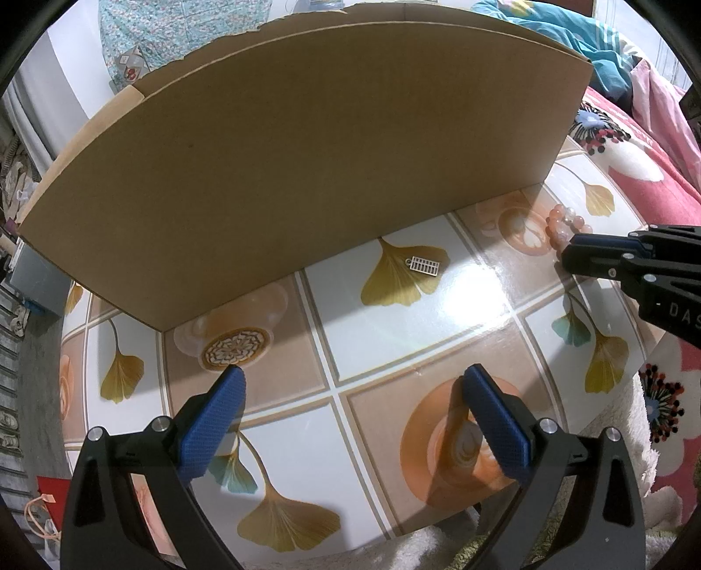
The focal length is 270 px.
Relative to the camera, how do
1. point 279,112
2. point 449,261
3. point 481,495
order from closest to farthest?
point 279,112 → point 481,495 → point 449,261

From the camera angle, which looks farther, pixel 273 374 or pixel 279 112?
pixel 273 374

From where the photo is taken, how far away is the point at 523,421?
65mm

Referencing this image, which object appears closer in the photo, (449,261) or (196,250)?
(196,250)

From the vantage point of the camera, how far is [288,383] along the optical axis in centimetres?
11.8

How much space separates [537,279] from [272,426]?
16.0 cm

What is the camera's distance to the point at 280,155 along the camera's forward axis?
0.077 meters

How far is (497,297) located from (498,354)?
3.1 cm

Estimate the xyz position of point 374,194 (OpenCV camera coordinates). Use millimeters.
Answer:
(10, -45, 113)

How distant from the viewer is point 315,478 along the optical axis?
99mm

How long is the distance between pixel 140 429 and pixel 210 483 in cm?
5.8

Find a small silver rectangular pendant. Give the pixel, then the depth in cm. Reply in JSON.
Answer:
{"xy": [424, 265], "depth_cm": 13.7}

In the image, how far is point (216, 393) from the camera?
0.084 meters

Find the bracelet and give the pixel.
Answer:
[565, 224]

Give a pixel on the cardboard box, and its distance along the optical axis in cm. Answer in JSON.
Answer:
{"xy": [307, 176], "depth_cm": 9.0}

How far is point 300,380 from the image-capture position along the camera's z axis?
0.119 meters

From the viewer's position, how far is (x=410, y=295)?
0.431 ft

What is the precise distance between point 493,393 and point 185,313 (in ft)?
0.500

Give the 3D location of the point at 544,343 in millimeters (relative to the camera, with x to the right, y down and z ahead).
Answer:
(100, 24, 112)

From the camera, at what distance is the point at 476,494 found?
0.286 ft
